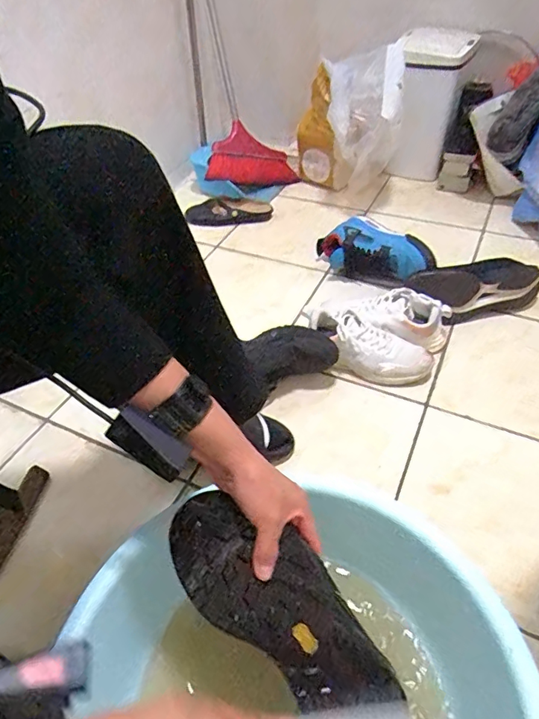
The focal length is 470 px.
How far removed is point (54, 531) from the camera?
0.726 meters

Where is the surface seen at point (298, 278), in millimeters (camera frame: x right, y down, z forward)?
(72, -201, 1167)

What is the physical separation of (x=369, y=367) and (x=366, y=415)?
0.087m

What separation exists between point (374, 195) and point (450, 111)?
28.3 cm

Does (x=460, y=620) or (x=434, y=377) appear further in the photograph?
(x=434, y=377)

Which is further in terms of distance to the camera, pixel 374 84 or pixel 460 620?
pixel 374 84

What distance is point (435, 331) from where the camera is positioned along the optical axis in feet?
2.987

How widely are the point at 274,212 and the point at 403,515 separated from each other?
39.19 inches

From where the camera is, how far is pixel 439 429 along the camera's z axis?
810mm

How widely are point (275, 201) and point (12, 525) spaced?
1.051 meters

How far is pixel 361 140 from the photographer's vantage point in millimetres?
1172

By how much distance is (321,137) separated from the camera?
1297mm

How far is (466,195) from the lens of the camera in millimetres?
1339

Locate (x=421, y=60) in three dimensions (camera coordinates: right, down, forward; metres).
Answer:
(0.398, -0.786, 1.235)

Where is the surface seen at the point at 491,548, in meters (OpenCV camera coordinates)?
(0.315, 0.268, 0.667)

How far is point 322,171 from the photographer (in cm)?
141.5

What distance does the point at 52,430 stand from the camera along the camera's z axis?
33.31 inches

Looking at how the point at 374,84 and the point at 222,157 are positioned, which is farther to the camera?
the point at 222,157

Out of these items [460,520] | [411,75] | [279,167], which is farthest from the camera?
[279,167]

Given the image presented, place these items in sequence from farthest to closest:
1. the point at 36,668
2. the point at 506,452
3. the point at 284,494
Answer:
the point at 506,452
the point at 284,494
the point at 36,668

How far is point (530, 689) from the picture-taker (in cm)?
41.3

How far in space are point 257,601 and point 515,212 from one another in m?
1.203

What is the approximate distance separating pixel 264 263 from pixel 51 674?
40.09 inches
